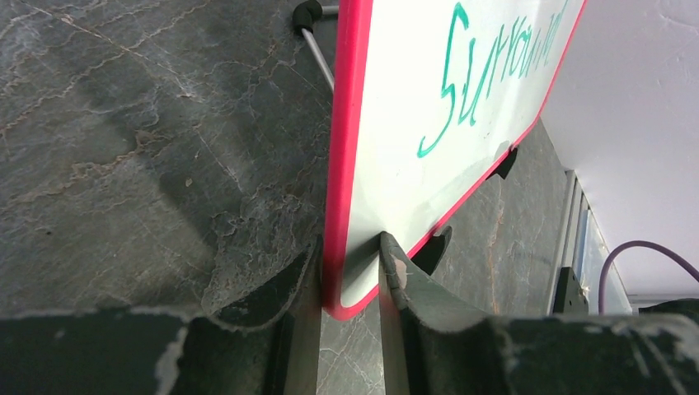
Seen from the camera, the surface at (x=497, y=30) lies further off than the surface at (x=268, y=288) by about 74 mm.
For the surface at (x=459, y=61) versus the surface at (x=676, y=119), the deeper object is the surface at (x=676, y=119).
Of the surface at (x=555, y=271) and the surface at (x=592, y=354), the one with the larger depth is the surface at (x=555, y=271).
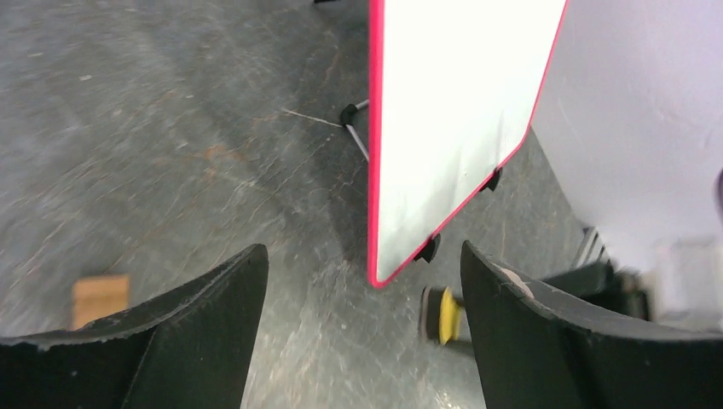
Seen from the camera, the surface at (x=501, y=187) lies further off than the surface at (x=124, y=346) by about 448 mm.
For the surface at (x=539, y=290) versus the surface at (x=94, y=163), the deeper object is the surface at (x=94, y=163).
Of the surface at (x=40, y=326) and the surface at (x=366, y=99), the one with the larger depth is the surface at (x=366, y=99).
